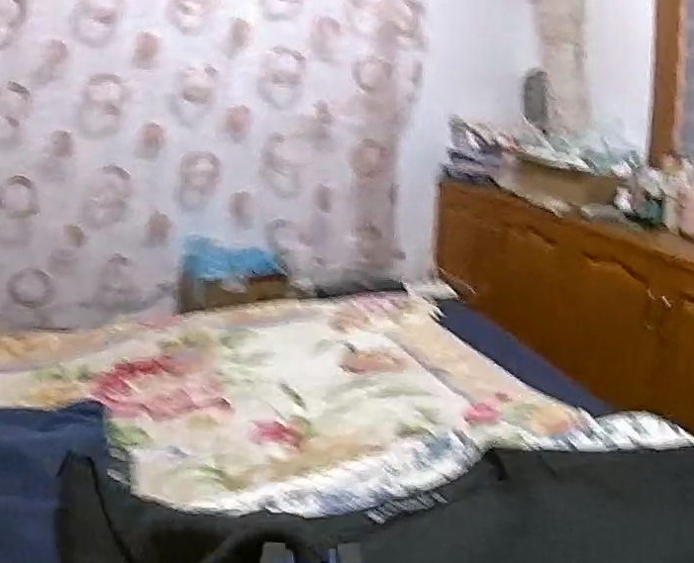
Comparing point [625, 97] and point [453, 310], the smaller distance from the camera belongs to point [453, 310].
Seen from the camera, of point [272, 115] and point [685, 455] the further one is point [272, 115].
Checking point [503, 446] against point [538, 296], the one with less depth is point [503, 446].
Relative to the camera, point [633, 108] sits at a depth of 1.99 m.
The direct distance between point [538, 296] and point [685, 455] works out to 1.55 m.
